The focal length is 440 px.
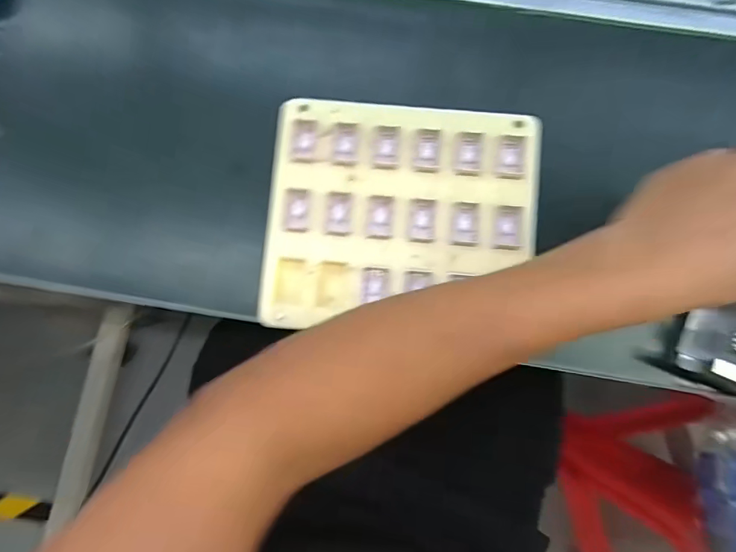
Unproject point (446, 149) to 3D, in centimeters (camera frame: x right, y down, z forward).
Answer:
(6.1, -9.8, 33.6)

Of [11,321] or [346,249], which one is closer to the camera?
[346,249]

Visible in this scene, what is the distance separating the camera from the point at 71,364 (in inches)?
46.41

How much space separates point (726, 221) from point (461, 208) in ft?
0.52

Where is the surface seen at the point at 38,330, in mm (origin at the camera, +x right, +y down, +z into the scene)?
(-876, 145, 1159)

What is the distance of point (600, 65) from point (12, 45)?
1.710 ft

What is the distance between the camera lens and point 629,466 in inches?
29.51

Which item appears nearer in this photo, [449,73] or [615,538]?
[449,73]

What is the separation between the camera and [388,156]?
13.24 inches

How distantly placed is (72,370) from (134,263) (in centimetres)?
96.3

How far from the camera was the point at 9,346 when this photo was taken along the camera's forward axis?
3.755 ft

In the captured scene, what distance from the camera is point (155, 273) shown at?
0.45 metres

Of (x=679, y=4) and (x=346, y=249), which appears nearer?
(x=346, y=249)

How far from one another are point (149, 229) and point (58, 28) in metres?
0.19

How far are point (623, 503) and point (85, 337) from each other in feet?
4.27

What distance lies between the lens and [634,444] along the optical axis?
2.440ft

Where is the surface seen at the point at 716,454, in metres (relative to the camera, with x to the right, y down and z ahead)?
(0.386, 0.198, 0.483)

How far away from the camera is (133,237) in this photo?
435mm

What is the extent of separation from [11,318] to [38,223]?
1.00 metres

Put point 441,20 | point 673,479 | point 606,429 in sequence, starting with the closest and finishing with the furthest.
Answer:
point 441,20
point 673,479
point 606,429

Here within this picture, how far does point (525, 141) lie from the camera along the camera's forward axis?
33.3 centimetres

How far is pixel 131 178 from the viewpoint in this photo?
16.71 inches

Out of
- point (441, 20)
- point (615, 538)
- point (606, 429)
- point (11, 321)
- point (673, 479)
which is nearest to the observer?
point (441, 20)
